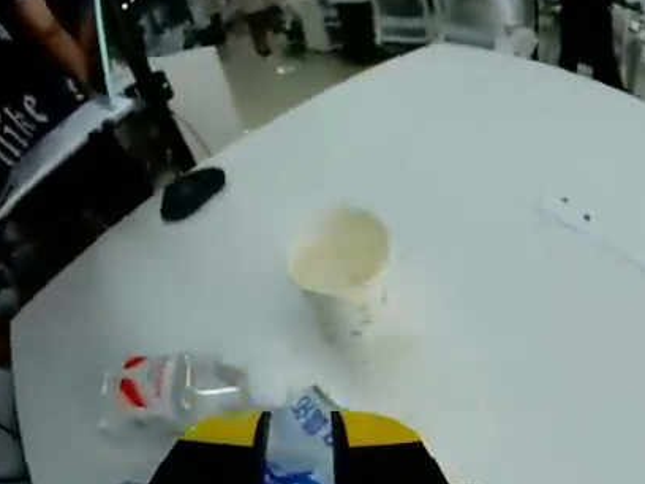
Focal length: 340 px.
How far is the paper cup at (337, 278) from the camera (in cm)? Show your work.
Physical size ≈ 5.3 cm
Endpoints: (293, 278), (384, 278)
Size in the image = 384 − 293 = 91 px
Depth = focal length × physical size ÷ size in the image = 340 × 5.3 ÷ 91 = 19.8 cm
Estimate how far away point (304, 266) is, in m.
0.203
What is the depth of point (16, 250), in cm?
103.4
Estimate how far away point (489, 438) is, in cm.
16.3
